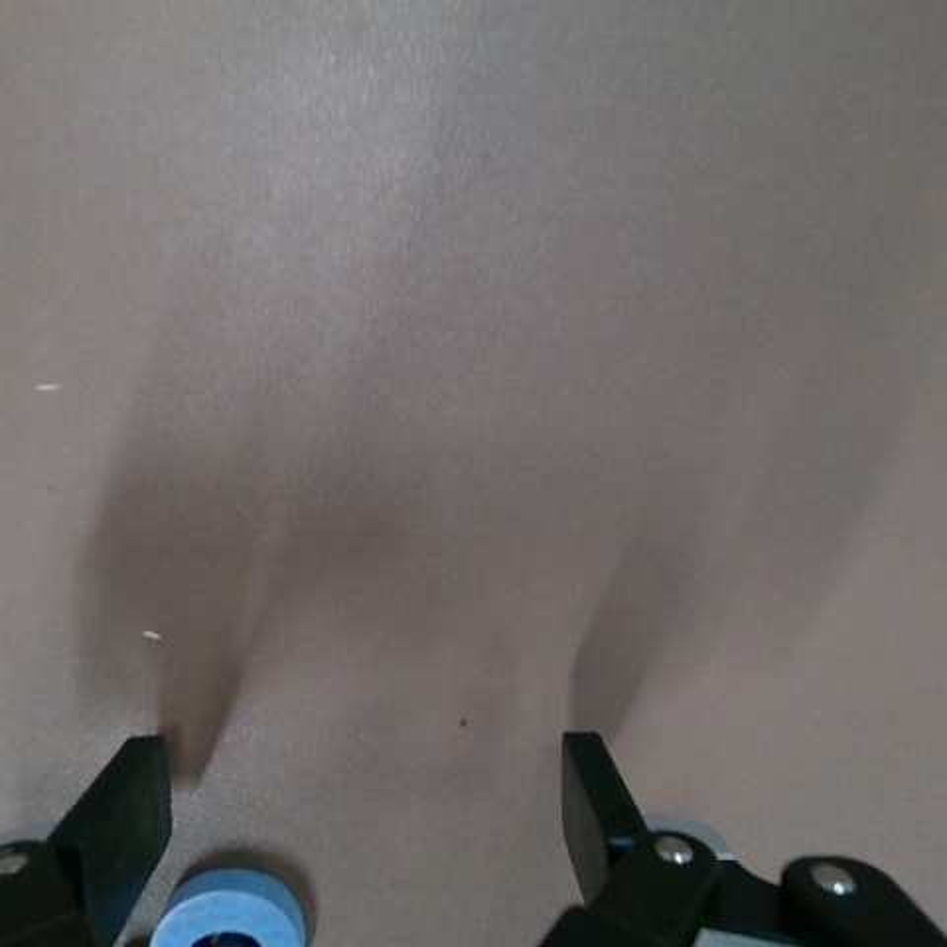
fingertips—the blue letter located at (229, 918) distance?

0.041 m

